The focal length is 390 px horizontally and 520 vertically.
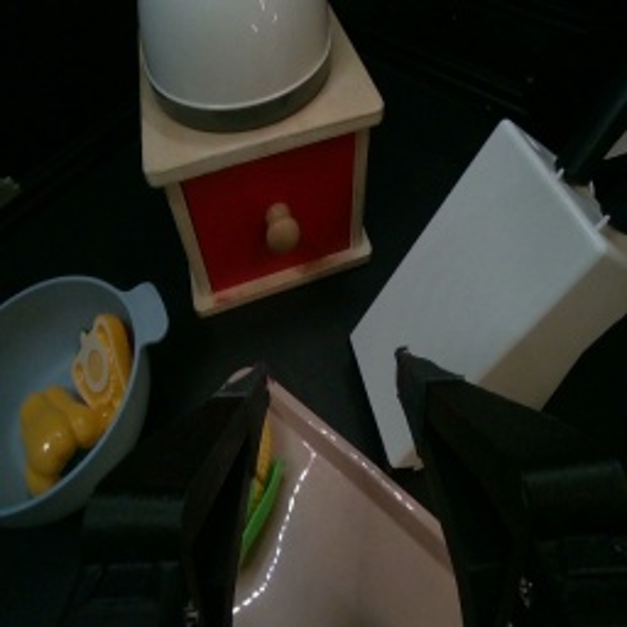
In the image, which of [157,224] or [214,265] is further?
[157,224]

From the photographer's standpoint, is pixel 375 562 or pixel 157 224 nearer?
pixel 375 562

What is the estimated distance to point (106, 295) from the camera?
250 millimetres

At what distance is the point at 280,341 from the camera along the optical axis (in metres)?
0.290

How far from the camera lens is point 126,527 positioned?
0.070m

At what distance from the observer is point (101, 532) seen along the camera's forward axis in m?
0.070

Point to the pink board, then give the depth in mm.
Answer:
[341, 540], 225 mm

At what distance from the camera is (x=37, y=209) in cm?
36.5

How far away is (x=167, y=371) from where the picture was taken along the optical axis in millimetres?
282

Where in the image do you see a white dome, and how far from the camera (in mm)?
(236, 52), 209 mm

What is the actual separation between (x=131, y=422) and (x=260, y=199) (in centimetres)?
13.1

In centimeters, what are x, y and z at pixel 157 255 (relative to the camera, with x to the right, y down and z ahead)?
(-13.7, -3.9, 33.5)

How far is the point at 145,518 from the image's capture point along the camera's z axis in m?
0.071

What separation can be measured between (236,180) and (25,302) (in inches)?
6.06

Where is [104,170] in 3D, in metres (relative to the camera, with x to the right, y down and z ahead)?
(-0.216, -0.112, 0.391)

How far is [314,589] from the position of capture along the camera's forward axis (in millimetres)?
214

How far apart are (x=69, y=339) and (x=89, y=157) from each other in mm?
191

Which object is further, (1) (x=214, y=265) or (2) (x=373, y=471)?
(1) (x=214, y=265)

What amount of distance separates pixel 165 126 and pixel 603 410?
1.044 ft
